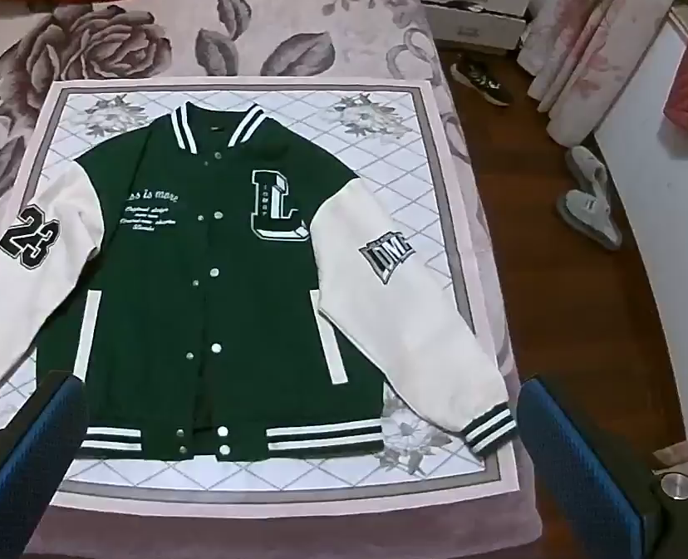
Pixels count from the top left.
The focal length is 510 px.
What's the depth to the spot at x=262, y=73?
1.033 m.

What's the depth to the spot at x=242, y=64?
1.038 m.

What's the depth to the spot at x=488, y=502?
0.690 m.

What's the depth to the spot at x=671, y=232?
1.304 m.

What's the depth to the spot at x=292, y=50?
1.076 m.

